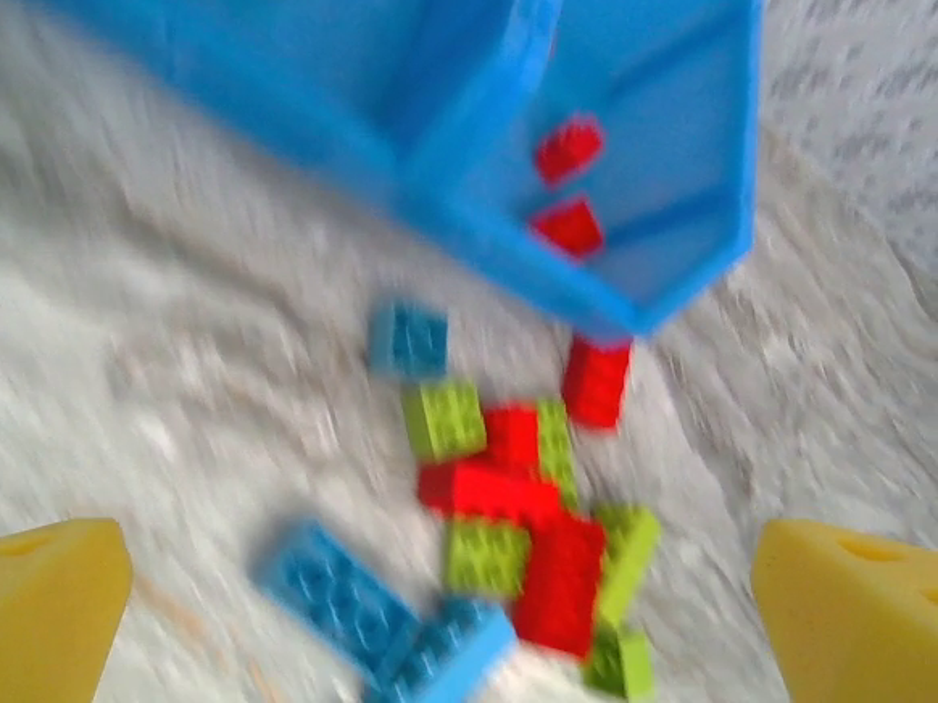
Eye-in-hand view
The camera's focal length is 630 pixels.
[request] Seen from the camera, to align the gripper with the blue brick at (313, 578), should I move the blue brick at (313, 578) left or right?
[reply] right
[request] In the camera view, does sliding the blue brick at (313, 578) toward the lime brick at (632, 526) mean moving it right or left?
[reply] right
[request] To group a napkin with the lime brick at (632, 526), which side of the photo, left or right, should it be placed on?
[reply] right
[request] If objects in the photo were listed from top to bottom, which of the lime green lego at (442, 411) or the blue brick at (313, 578) would come later?
[reply] the blue brick
